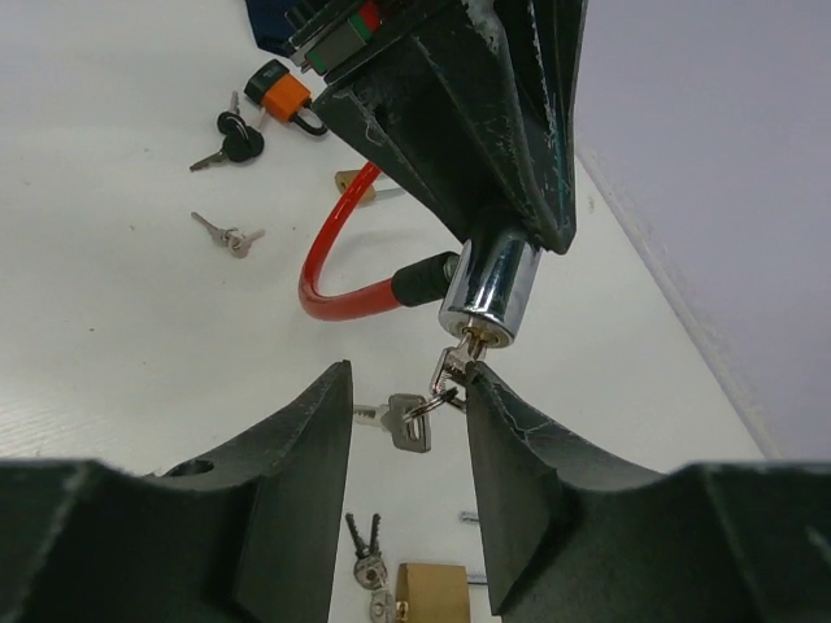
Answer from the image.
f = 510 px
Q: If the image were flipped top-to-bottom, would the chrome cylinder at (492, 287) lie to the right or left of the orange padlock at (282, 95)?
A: Right.
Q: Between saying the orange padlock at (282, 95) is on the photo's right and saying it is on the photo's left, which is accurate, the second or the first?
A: The second.
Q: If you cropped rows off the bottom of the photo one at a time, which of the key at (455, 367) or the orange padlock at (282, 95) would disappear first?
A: The key.
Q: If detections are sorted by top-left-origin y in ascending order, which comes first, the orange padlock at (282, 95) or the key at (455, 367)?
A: The orange padlock.
